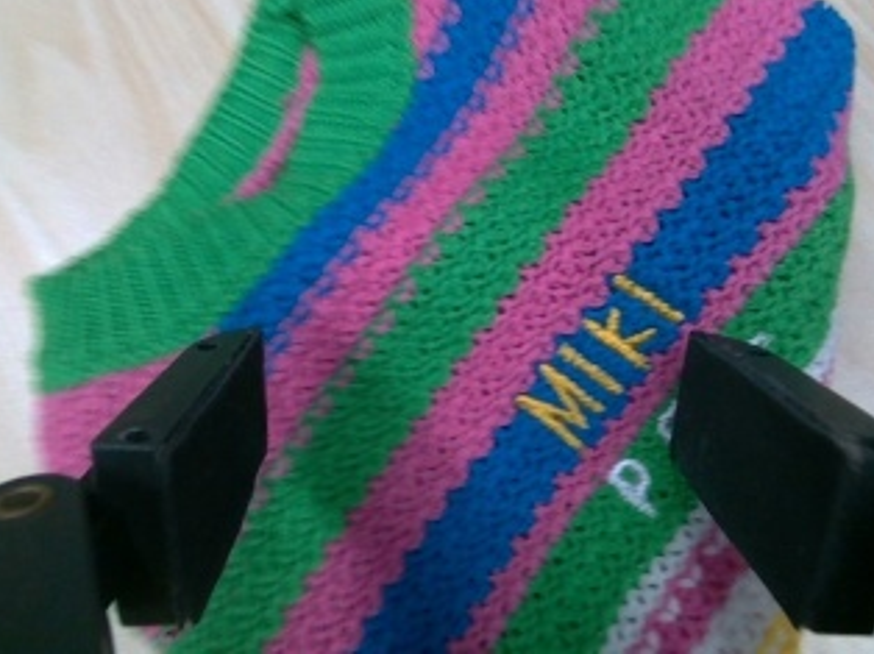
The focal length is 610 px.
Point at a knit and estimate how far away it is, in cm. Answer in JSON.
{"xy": [507, 182], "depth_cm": 11.6}
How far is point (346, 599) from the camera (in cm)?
9.2
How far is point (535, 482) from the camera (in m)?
0.092
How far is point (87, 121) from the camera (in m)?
0.145
